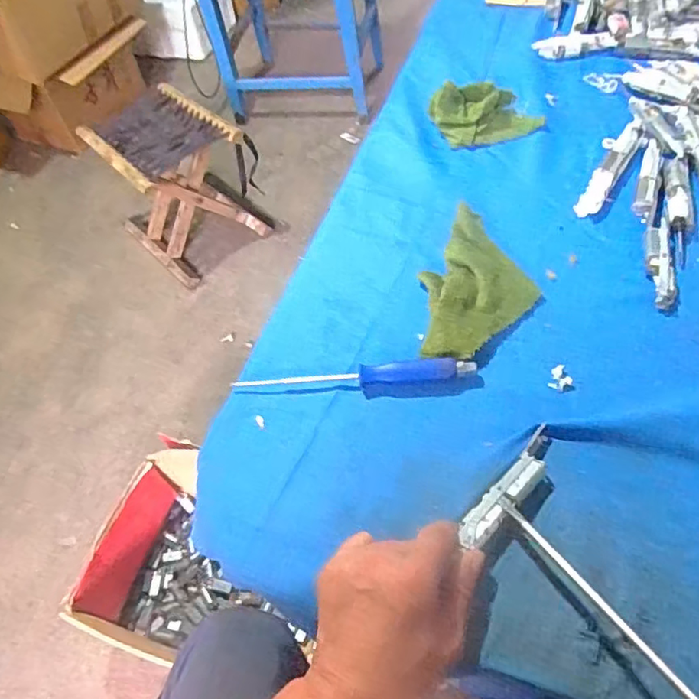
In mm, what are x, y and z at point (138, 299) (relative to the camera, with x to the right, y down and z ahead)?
(-512, -122, 1393)

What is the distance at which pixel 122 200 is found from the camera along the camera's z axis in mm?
1622

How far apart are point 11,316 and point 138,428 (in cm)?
48.4

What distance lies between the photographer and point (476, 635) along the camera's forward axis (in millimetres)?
347

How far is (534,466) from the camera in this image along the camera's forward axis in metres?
0.386

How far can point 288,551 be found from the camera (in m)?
0.394

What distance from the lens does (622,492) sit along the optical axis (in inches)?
15.25

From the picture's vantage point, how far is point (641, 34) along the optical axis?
68.9cm

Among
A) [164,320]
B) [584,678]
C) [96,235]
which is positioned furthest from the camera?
[96,235]

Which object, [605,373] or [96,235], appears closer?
[605,373]

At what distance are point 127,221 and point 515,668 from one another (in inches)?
60.42

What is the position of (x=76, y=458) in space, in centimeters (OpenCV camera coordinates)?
(-55.1, 22.0, 115.5)

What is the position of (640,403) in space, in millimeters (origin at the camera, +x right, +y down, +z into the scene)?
(214, 40, 423)

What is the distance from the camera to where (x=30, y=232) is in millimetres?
1605

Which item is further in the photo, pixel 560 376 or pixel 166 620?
pixel 166 620

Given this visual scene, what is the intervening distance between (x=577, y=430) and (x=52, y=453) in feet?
3.560

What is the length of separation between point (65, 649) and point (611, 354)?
100.4 cm

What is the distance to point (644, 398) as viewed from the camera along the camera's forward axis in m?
0.425

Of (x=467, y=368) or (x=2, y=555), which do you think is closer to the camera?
(x=467, y=368)

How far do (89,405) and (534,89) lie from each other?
104.6 cm

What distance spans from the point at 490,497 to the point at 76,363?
1164 millimetres

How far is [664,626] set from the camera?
33.5 cm

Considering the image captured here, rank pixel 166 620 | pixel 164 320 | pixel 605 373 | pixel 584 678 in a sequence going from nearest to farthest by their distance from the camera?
pixel 584 678 < pixel 605 373 < pixel 166 620 < pixel 164 320
